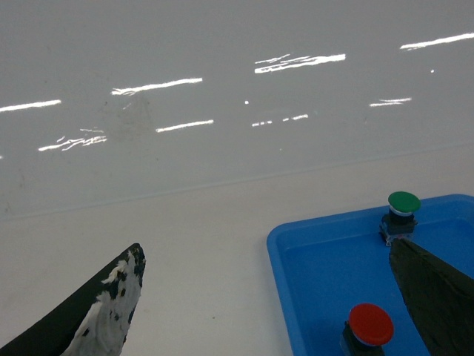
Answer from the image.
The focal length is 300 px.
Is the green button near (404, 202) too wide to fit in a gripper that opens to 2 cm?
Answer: Yes.
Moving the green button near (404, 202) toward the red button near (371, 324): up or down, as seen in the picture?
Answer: Down.
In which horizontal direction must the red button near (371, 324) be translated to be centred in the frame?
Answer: Left.
